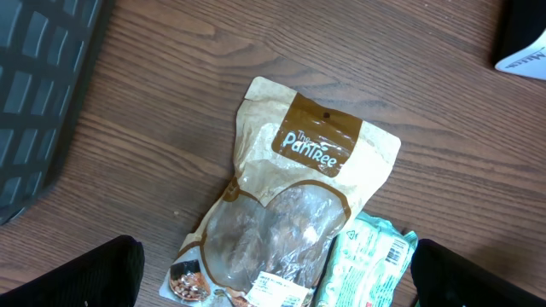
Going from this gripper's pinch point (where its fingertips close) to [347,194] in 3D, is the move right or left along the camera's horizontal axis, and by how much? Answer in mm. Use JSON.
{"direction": "right", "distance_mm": 70}

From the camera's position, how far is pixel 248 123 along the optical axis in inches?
9.89

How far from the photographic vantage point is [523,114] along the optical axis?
29.6cm

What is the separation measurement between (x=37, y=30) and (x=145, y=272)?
223 mm

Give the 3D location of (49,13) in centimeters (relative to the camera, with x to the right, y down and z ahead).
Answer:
(-13.6, -8.5, 16.6)

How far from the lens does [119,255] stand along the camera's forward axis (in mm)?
85

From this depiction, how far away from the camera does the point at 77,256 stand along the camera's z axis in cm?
26.9

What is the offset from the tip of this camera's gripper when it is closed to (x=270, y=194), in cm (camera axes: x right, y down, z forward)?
(-0.2, 0.1, 14.5)

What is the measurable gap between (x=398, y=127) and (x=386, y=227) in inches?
4.05

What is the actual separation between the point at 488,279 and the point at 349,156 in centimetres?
19.2

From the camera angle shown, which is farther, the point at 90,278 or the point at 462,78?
the point at 462,78

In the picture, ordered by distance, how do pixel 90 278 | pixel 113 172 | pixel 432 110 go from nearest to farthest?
pixel 90 278 → pixel 113 172 → pixel 432 110

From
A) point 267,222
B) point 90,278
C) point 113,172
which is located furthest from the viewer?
point 113,172

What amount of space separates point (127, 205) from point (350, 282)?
23.0 cm

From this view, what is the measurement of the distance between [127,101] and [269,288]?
0.719 feet

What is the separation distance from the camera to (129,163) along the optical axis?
268mm

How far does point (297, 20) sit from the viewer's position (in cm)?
27.2

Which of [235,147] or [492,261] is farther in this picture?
[492,261]

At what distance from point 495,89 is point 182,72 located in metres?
0.324

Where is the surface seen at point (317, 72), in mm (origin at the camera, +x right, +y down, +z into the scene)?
(44, -81, 276)

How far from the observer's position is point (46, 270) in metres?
0.268

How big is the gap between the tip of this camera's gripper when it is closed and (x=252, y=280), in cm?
17.0

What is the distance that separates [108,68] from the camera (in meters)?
0.261

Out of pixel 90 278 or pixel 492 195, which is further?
pixel 492 195

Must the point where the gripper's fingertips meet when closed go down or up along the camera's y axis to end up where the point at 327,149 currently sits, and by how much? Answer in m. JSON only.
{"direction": "up", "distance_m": 0.038}

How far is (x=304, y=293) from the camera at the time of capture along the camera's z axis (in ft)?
0.820

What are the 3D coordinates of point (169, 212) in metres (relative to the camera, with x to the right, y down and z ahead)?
(-0.103, 0.058, 0.273)
